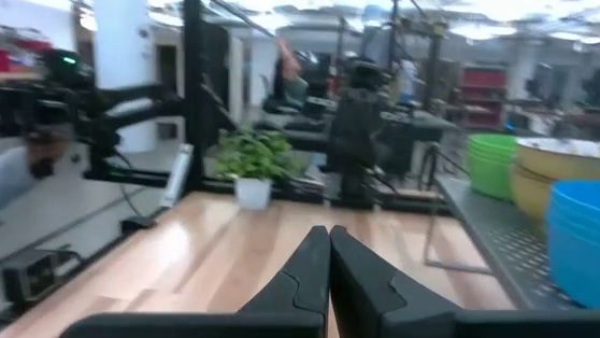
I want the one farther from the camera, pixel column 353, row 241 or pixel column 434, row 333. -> Pixel column 353, row 241 is deeper.
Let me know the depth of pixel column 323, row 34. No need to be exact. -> Around 406cm.
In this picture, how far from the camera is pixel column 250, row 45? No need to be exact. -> The camera is 417cm from pixel column 250, row 45.
